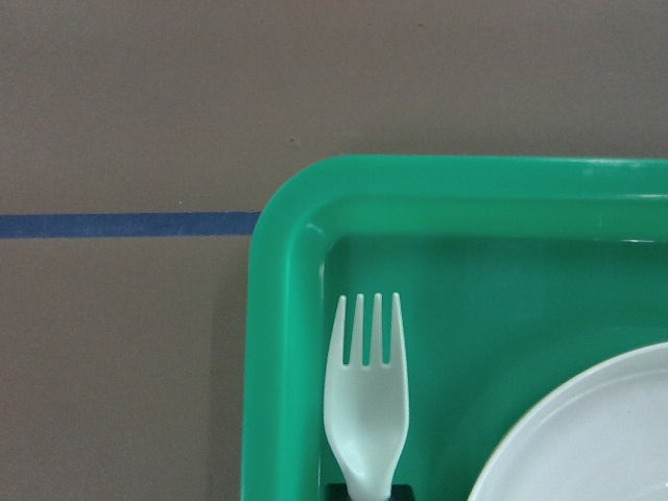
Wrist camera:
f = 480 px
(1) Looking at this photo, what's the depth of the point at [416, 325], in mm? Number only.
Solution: 193
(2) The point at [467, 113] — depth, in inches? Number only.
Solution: 7.9
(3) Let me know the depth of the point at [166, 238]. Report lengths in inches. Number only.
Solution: 7.9
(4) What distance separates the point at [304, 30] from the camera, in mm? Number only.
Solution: 203
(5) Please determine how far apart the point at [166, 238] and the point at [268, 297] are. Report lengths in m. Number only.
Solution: 0.063
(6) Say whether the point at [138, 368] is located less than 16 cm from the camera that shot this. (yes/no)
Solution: no
